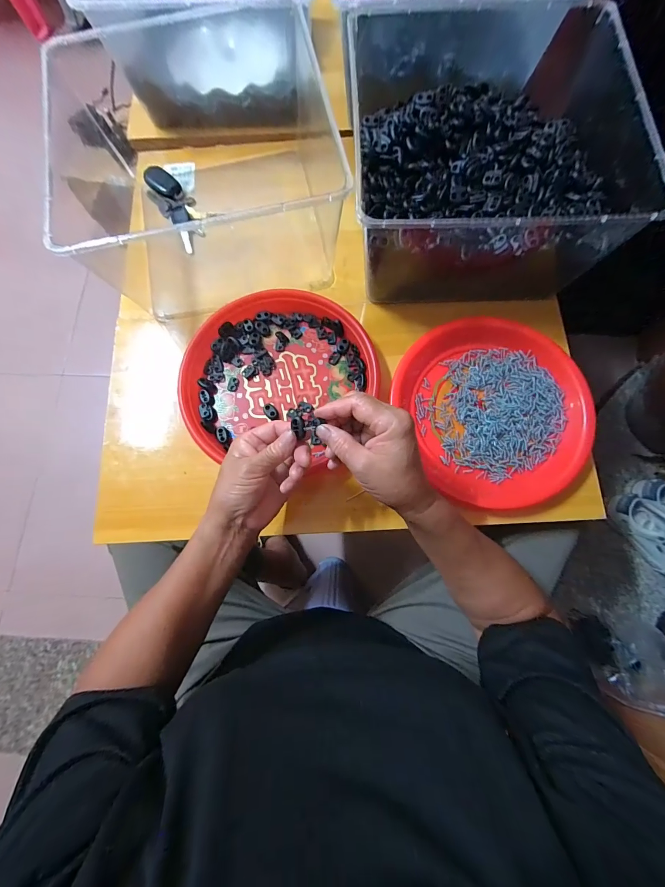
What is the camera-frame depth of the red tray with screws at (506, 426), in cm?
39.6
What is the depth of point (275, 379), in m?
0.39
